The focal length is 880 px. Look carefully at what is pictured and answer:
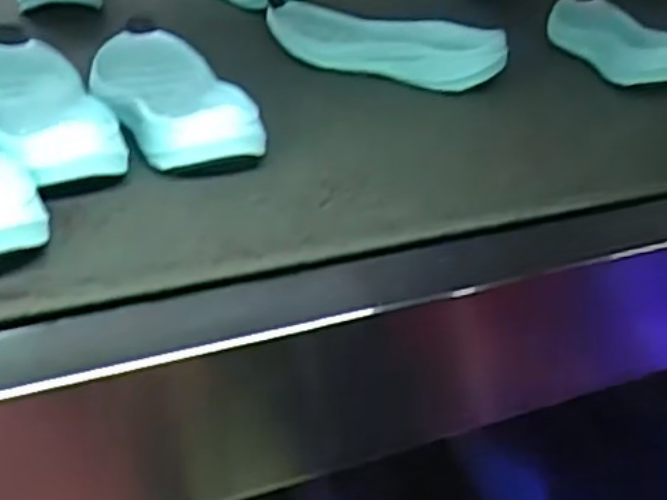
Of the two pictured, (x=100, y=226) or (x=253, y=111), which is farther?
(x=253, y=111)

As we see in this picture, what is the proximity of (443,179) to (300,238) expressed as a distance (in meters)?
0.12

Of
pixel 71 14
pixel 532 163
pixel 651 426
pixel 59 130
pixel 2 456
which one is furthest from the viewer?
pixel 651 426

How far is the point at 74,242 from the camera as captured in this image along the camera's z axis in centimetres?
43.5

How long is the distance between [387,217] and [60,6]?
1.390 feet

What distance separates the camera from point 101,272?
16.37 inches

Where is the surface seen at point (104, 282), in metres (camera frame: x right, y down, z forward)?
(-0.108, 0.015, 0.411)

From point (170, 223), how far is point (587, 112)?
1.159 feet

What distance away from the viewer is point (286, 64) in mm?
690

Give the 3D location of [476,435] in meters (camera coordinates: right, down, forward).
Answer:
(0.147, 0.190, 0.904)

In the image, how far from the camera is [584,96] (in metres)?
0.68

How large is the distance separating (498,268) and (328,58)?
0.30 meters

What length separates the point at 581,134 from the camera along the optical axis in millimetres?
624

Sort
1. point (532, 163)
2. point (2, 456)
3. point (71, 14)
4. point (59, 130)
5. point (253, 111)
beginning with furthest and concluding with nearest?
point (71, 14)
point (2, 456)
point (532, 163)
point (253, 111)
point (59, 130)

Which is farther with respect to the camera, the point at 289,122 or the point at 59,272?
the point at 289,122

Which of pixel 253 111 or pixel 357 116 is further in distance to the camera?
pixel 357 116

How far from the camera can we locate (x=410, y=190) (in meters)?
0.52

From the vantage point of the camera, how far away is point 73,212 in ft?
1.52

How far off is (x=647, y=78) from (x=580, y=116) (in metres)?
0.08

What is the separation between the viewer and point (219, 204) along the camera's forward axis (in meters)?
0.48

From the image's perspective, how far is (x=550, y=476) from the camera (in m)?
0.90

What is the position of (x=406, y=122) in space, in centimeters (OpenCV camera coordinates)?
(5.0, -8.8, 60.0)

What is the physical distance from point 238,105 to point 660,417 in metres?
0.68
